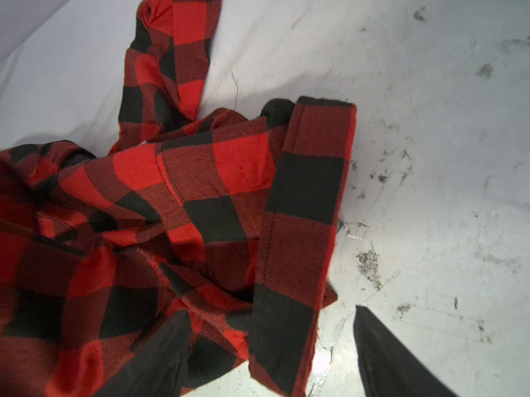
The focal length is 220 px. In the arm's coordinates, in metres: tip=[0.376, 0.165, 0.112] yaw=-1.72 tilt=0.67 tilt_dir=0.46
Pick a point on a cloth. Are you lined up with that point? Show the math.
Cloth: pixel (191, 224)
Spot straight below the gripper: (315, 266)
Offset right in the picture ≈ -0.098 m
Offset up in the picture ≈ 0.033 m
Picture right, in the arm's axes = (cos(yaw), sin(yaw)) = (cos(-1.72), sin(-1.72)) = (-0.149, -0.989)
Picture up, in the arm's axes = (-sin(yaw), cos(yaw)) = (0.989, -0.149)
Move = offset right · picture right + offset up · picture up = -0.098 · (-0.149, -0.989) + 0.033 · (0.989, -0.149) = (0.047, 0.092) m
Goal = tip + move = (0.376, 0.165) + (0.047, 0.092) = (0.423, 0.257) m
Distance to move = √(0.047² + 0.092²) = 0.103 m
Lined up (within 0.02 m)? 0.103 ≥ 0.02, so no
